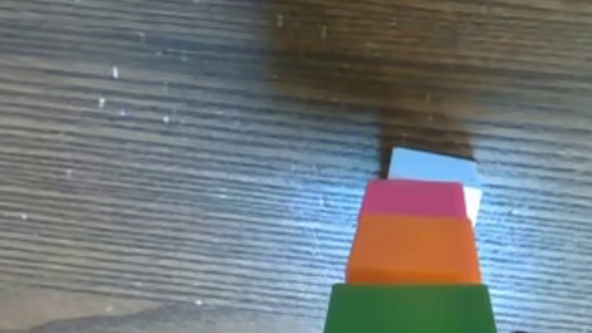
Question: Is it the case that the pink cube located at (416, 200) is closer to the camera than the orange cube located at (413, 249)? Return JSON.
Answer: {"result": false}

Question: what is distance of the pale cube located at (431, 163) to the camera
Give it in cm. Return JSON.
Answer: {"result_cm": 18}

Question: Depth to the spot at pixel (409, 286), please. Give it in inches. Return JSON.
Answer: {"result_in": 4}

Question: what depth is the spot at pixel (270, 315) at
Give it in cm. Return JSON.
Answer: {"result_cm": 21}

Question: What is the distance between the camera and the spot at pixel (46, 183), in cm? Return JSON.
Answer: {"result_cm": 21}

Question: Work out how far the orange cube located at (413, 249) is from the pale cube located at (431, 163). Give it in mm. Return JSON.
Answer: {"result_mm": 69}

